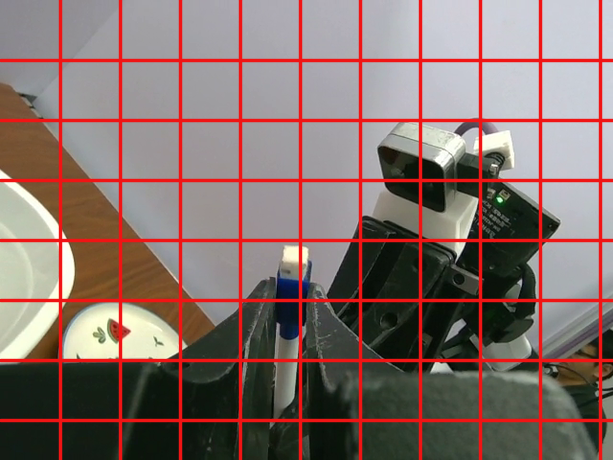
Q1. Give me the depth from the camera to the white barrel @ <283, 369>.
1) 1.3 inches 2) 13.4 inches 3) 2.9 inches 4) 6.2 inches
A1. 4

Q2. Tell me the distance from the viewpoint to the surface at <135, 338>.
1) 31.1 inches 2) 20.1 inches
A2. 2

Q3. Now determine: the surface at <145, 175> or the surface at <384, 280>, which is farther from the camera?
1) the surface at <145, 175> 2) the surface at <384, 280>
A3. 1

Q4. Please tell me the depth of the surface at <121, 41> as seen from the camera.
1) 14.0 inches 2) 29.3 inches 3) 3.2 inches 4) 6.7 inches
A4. 2

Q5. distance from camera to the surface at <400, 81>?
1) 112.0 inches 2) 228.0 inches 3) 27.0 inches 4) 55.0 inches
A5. 3

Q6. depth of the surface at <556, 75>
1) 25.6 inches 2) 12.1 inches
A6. 1

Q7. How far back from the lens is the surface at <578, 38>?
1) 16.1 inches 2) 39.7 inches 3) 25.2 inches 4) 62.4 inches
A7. 3

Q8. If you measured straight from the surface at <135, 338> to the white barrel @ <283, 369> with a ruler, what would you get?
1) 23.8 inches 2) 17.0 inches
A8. 2

